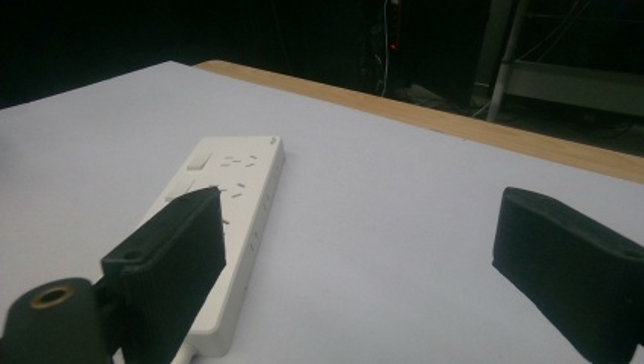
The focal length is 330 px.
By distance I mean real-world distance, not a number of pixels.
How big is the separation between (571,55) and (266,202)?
207.0 cm

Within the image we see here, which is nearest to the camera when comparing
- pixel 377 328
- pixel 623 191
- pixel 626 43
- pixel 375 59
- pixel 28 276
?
pixel 377 328

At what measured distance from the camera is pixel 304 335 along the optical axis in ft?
0.639

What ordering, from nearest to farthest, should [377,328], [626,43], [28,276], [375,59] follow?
[377,328], [28,276], [626,43], [375,59]

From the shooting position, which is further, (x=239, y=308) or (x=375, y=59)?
(x=375, y=59)

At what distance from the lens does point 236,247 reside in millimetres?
222

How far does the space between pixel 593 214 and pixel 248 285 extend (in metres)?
0.282

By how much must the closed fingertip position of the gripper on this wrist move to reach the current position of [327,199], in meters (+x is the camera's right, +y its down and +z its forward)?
(-0.004, 0.009, 0.186)

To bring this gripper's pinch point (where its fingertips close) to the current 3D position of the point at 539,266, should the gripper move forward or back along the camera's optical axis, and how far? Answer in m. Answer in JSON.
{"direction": "back", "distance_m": 0.034}

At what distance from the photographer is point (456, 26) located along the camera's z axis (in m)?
1.805

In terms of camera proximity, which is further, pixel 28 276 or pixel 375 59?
pixel 375 59

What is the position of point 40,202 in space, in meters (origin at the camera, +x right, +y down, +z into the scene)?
(-0.264, 0.019, 0.308)

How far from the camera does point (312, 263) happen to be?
24.0 centimetres

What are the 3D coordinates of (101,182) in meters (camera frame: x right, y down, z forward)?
(-0.224, 0.001, 0.333)

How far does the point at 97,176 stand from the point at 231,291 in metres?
0.241

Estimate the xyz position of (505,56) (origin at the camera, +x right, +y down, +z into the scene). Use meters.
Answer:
(0.841, -0.574, 1.505)

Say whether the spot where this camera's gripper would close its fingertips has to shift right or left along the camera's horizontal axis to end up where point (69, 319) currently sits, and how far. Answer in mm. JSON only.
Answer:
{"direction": "left", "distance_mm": 47}

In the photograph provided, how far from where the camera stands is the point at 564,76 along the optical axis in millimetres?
1403

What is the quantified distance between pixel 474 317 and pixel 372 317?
2.44 inches

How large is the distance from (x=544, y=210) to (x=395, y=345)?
140 millimetres

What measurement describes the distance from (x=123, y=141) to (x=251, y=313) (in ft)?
1.006

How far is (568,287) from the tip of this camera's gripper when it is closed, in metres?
0.063

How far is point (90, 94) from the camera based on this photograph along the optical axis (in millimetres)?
546

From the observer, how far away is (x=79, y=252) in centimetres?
25.5

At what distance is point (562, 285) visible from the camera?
73 millimetres

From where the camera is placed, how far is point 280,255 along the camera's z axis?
0.811 ft

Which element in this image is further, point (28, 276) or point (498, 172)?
point (498, 172)
